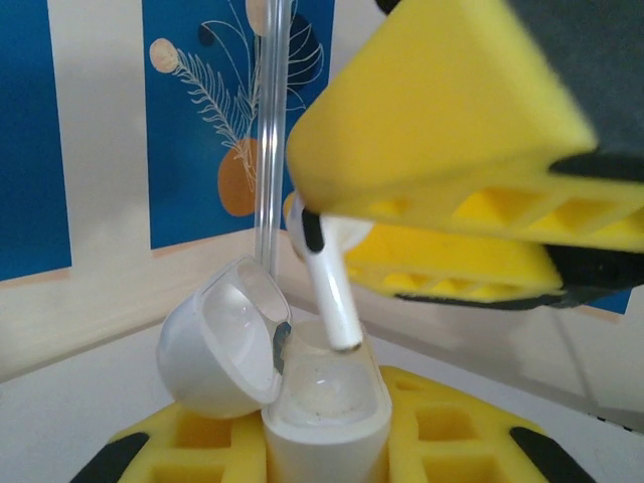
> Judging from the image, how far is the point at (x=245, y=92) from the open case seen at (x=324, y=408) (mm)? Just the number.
793
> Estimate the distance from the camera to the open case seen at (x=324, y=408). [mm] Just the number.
60
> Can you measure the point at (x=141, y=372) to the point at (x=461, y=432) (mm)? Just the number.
565
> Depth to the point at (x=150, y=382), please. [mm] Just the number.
522
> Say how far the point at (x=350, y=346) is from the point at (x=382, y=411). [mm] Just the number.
12
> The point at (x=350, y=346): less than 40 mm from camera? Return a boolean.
False
